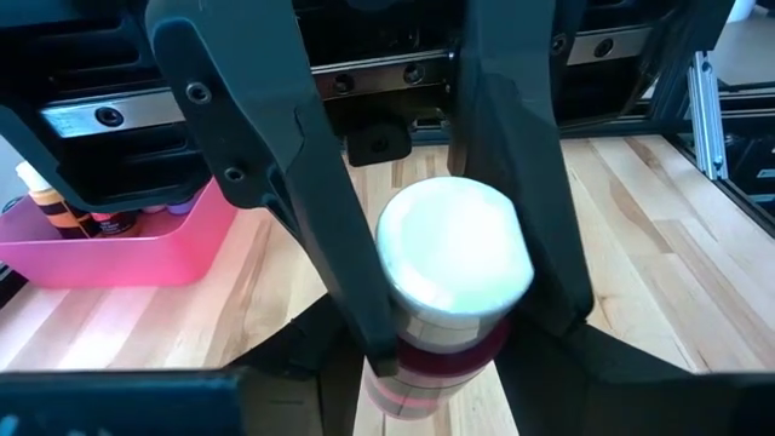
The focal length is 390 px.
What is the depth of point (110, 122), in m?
0.102
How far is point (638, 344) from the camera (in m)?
0.293
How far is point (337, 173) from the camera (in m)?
0.070
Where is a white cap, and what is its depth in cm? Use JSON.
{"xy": [451, 241], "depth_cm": 6.4}
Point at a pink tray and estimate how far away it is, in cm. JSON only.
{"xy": [162, 258], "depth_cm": 33.8}
